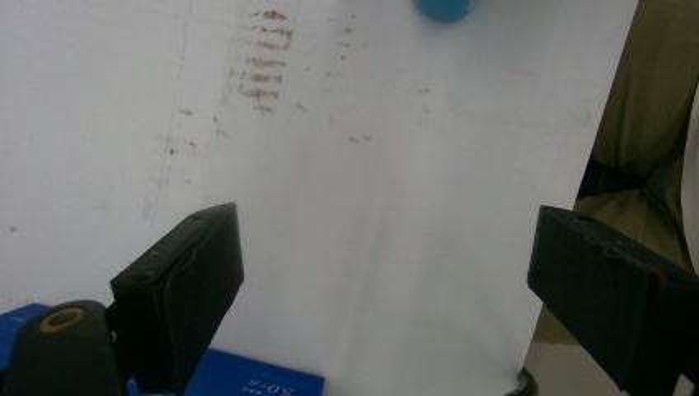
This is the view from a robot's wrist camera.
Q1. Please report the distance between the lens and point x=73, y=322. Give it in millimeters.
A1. Looks like 60 mm.

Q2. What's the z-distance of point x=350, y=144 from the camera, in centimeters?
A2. Roughly 25.7 cm.

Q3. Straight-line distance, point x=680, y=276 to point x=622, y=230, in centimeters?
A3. Just about 37.1 cm.

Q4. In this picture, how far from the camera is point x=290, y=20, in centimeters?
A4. Depth: 25.3 cm.

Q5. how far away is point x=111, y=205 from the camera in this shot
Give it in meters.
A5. I'd estimate 0.276 m.

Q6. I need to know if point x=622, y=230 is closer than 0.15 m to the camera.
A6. no

